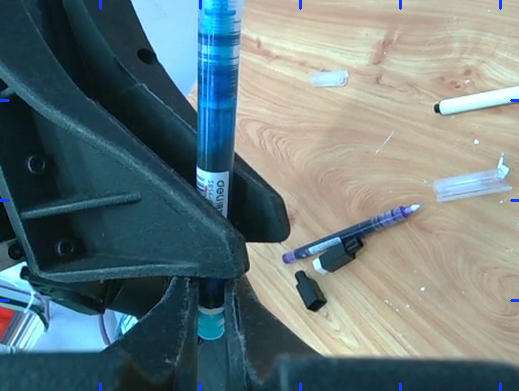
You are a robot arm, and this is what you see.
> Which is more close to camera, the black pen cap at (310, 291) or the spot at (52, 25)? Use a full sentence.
Measured from the camera, the closer of the black pen cap at (310, 291) and the spot at (52, 25) is the spot at (52, 25).
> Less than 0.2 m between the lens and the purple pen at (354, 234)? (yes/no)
No.
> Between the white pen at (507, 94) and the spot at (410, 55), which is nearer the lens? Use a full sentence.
For the spot at (410, 55) versus the white pen at (507, 94), closer to the camera is the white pen at (507, 94).
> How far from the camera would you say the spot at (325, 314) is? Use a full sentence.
The spot at (325, 314) is at a depth of 0.337 m.
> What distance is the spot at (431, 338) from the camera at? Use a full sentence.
The spot at (431, 338) lies at roughly 0.275 m from the camera.
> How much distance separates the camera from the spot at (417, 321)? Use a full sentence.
The estimated depth of the spot at (417, 321) from the camera is 0.286 m.
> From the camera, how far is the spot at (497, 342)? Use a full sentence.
Measured from the camera, the spot at (497, 342) is 0.250 m away.
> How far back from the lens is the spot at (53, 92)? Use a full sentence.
The spot at (53, 92) has a depth from the camera of 0.118 m.
